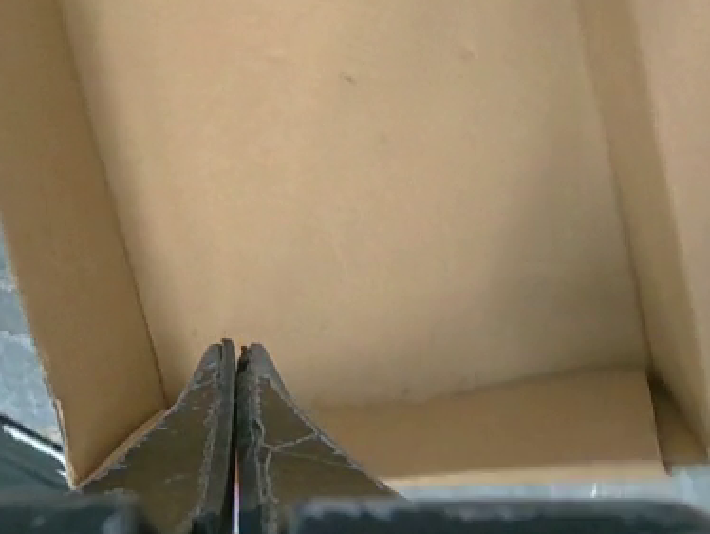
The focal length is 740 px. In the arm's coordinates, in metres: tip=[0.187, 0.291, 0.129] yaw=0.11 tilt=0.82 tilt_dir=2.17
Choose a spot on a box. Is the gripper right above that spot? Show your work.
Box: at (464, 114)
Where the gripper would land: (395, 273)
Error right in the image ≈ 0.021 m
Error up in the image ≈ 0.051 m
Image right, in the arm's axes = (cos(yaw), sin(yaw)) = (cos(0.11), sin(0.11)) = (0.994, 0.110)
Image up, in the arm's axes = (-sin(yaw), cos(yaw)) = (-0.110, 0.994)
Move = error right × image right + error up × image up = 0.021 × (0.994, 0.110) + 0.051 × (-0.110, 0.994) = (0.015, 0.053) m
New position = tip + move = (0.187, 0.291) + (0.015, 0.053) = (0.202, 0.344) m
Distance to move = √(0.015² + 0.053²) = 0.055 m
Lined up (within 0.02 m)? 0.055 ≥ 0.02, so no
